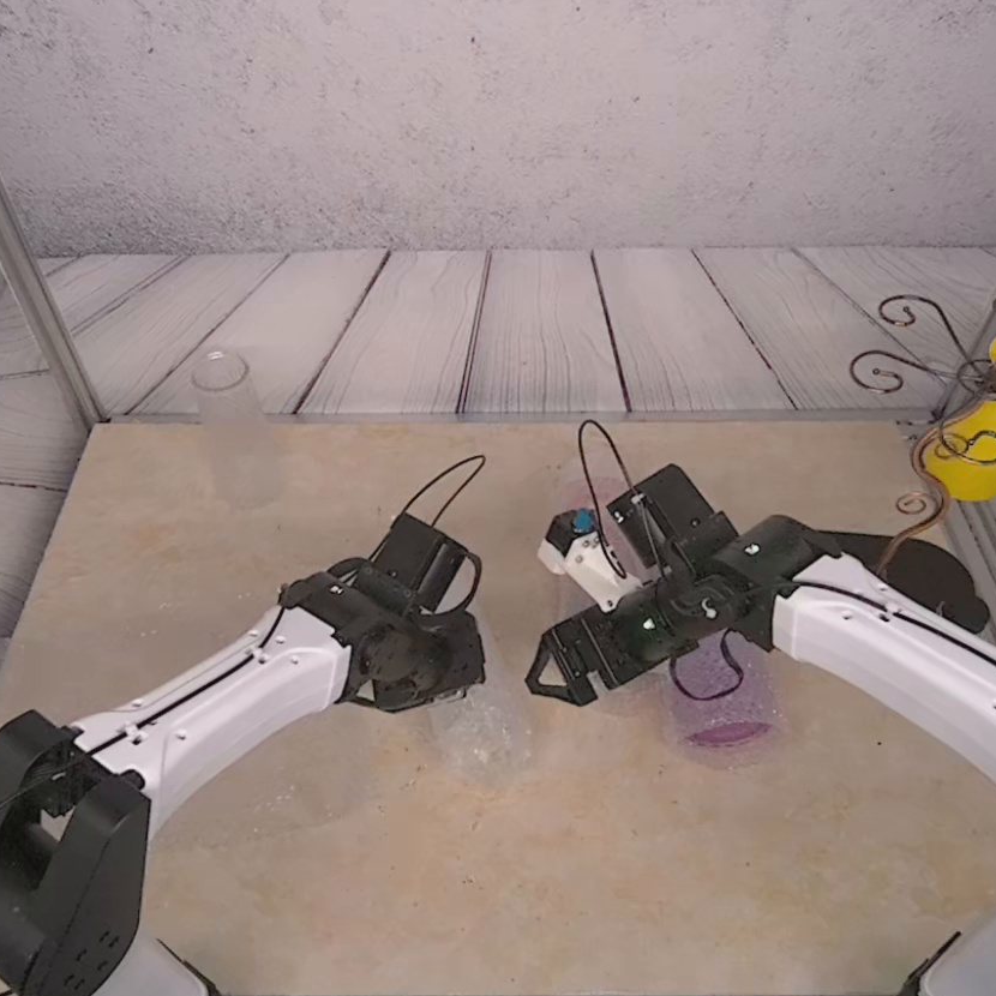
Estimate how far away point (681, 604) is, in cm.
67.6
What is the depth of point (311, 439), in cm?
122.8
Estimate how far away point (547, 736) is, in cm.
94.2
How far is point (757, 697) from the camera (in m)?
0.85
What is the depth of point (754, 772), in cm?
90.3
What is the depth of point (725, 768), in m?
0.91
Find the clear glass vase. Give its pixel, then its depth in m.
(231, 412), 1.024 m
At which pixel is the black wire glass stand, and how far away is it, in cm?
(981, 402), 83.3 cm
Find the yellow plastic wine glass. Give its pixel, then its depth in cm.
(973, 459), 74.7 cm
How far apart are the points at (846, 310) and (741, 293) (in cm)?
13.6
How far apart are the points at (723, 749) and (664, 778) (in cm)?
6.7
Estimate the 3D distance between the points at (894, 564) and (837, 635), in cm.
54.4
